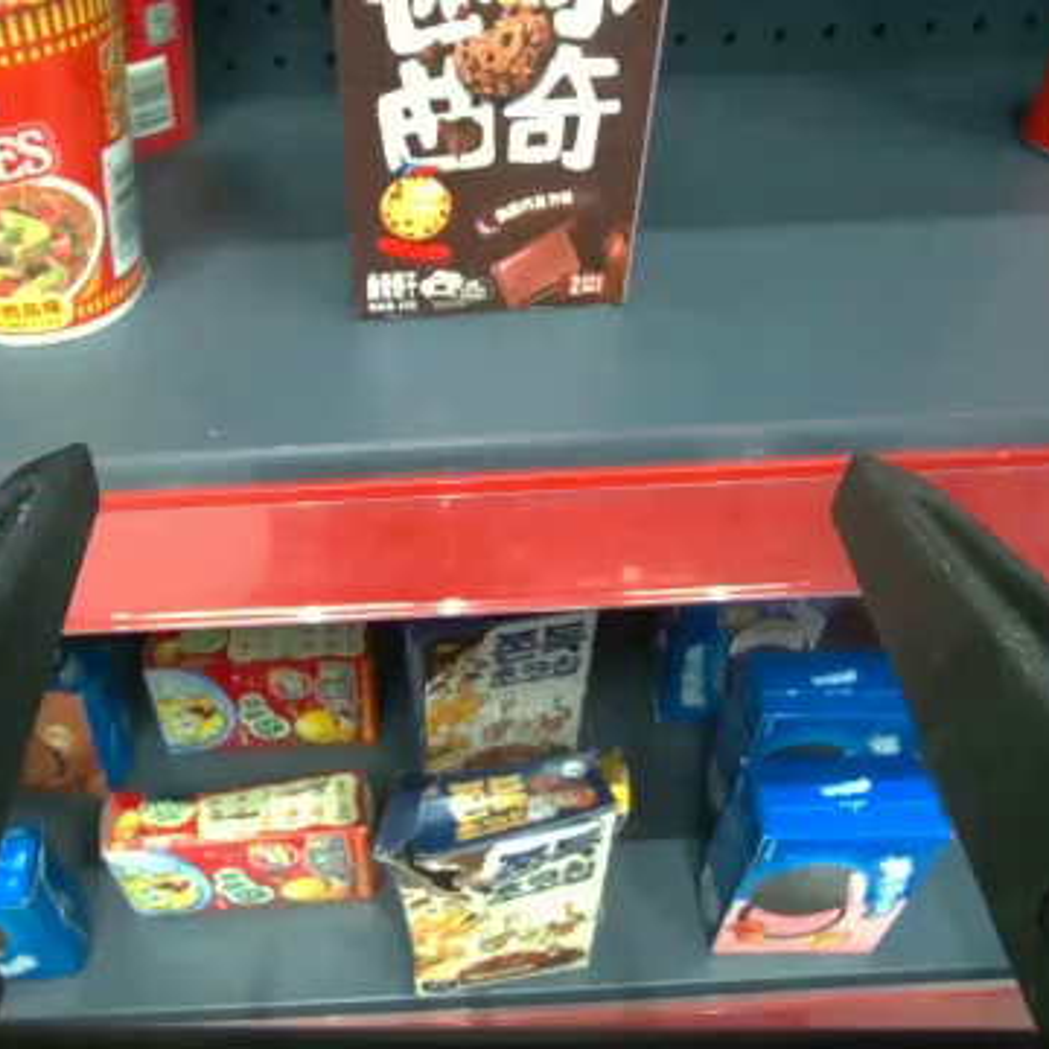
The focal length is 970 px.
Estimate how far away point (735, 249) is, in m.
0.352
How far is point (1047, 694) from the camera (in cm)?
8.7
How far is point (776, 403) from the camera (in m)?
0.282
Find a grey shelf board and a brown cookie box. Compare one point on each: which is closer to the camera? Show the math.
Grey shelf board: at (919, 289), depth ≈ 32.9 cm
Brown cookie box: at (496, 88), depth ≈ 27.0 cm
Comparison: 27.0 < 32.9
Answer: brown cookie box
